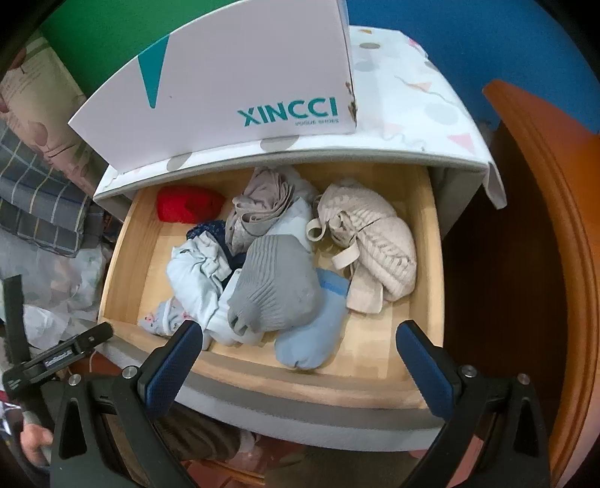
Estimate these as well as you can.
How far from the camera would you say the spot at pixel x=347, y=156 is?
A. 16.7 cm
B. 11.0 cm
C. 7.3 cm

A

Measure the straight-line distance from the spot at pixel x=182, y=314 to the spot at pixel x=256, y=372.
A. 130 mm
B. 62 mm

A

